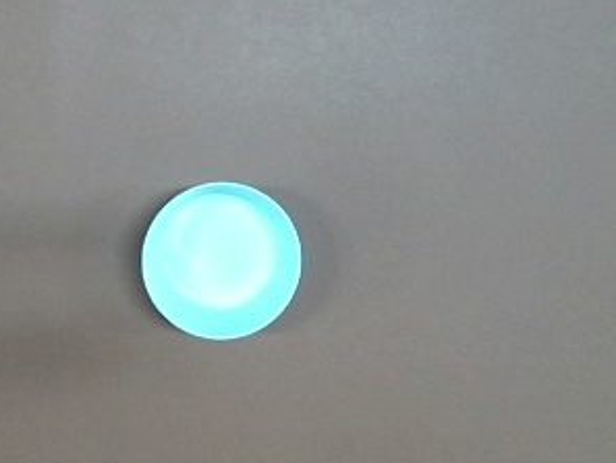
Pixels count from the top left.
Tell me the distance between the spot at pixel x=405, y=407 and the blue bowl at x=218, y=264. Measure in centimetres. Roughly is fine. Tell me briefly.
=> Approximately 20 cm.
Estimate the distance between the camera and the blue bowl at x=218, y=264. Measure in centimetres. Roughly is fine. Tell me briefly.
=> Around 63 cm.
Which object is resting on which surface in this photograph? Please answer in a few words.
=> A bowl on a grey surface.
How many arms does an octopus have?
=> An octopus has eight arms.
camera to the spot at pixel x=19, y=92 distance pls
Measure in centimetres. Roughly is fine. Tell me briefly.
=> Its depth is about 59 cm.
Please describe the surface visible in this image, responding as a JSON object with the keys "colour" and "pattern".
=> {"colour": "grey", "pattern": "plain"}
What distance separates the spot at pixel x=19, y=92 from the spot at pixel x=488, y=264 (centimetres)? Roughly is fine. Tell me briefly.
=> Around 39 cm, point to point.
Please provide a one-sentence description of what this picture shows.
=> The picture shows a single round, light turquoise bowl, seen from above, on a plain grey surface.
